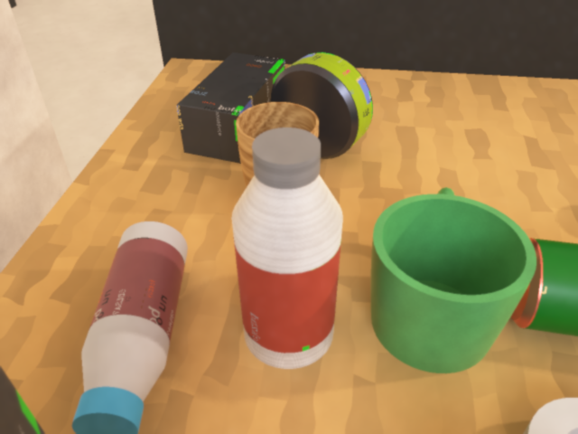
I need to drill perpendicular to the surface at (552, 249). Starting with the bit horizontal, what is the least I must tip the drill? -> roughly 83°
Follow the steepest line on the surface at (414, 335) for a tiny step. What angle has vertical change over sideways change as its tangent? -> roughly 85°
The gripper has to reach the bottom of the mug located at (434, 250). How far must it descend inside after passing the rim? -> roughly 6.4 cm
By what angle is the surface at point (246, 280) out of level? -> roughly 90°
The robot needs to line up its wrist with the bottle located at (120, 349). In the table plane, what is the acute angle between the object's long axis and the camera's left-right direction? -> roughly 89°
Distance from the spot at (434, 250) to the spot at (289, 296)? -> roughly 11.8 cm
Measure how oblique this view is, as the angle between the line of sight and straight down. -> roughly 50°
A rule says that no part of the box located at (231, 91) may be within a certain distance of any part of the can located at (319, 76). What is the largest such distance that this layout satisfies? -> roughly 1.3 cm
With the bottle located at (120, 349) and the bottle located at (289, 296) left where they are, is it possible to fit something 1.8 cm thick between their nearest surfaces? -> yes
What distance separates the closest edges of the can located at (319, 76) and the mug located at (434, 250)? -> roughly 10.0 cm
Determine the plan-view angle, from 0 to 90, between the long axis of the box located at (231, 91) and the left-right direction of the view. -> roughly 71°
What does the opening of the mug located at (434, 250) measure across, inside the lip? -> roughly 7.3 cm
